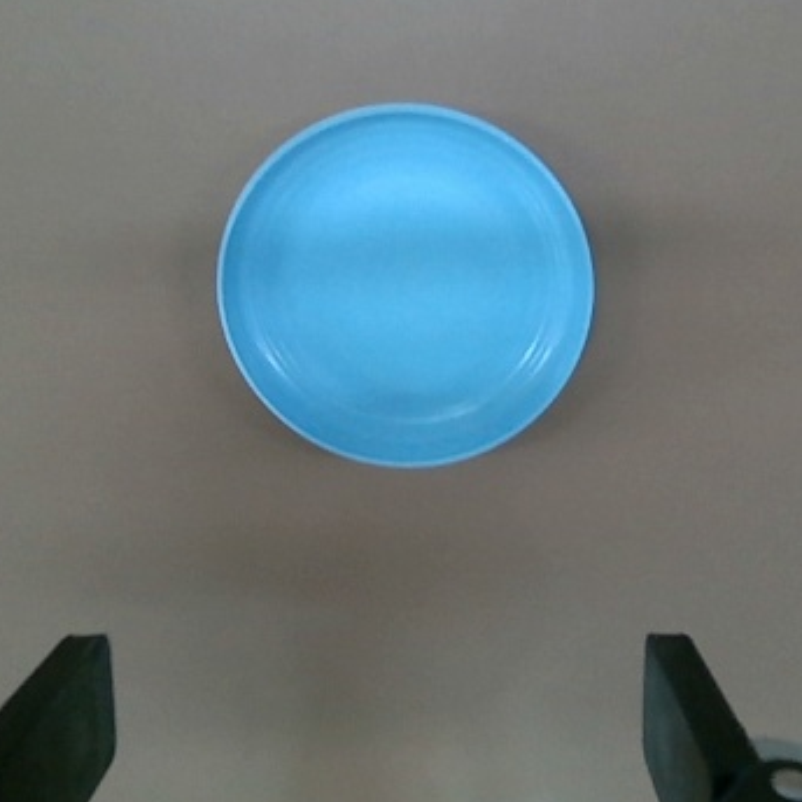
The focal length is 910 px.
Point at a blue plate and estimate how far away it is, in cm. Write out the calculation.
Pixel: (409, 257)
Opposite edges: (274, 154), (536, 416)
Size in the image = sqrt((536 - 274)^2 + (416 - 154)^2) = 371 px
True size: about 19.7 cm
Distance from the camera = focal length * true size / size in the image = 910 * 19.7 / 371 = 48.3 cm
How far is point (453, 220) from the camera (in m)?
0.485
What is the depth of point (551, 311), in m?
0.492
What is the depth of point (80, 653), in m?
0.142
